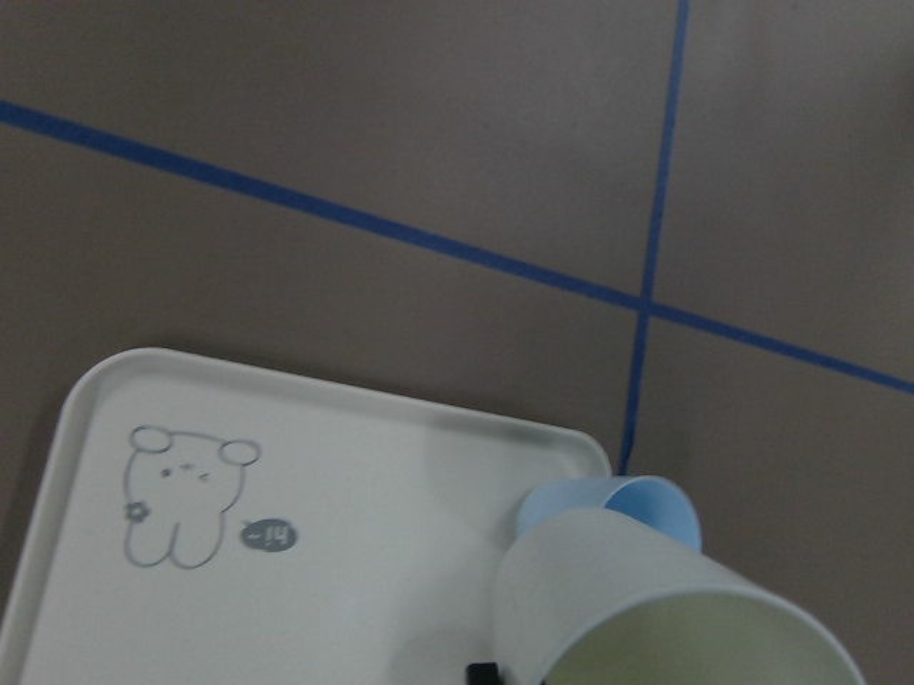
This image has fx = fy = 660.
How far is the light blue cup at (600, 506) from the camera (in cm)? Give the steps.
Physical size ≈ 9.8 cm
Edge pixels: (523, 501), (696, 514)
Size in pixels = √((696 - 523)² + (514 - 501)²) = 173 px
Depth = focal length × physical size / size in pixels = 660 × 9.8 / 173 = 37.4 cm
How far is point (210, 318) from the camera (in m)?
0.332
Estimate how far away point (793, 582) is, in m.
0.507
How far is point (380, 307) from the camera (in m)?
0.372
